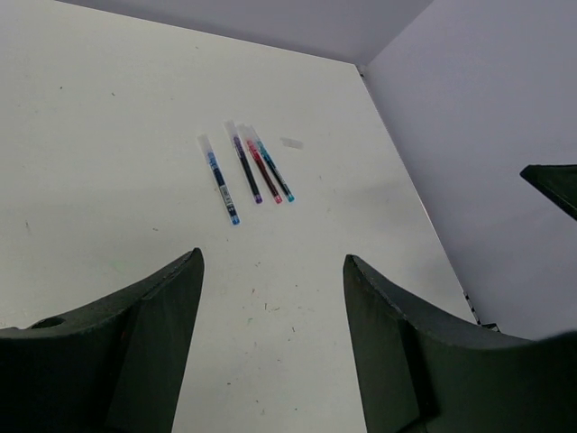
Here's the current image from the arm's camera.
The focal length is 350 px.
Lining my fingers up with the dark blue pen @ (203,140) takes a sideways move of 12 centimetres to the left.
The light blue pen @ (267,158) sits 45 centimetres from the gripper's fingertips.
Depth-wise, along the approach, the dark blue pen @ (203,140) lies in front of the fingers by 34 centimetres.
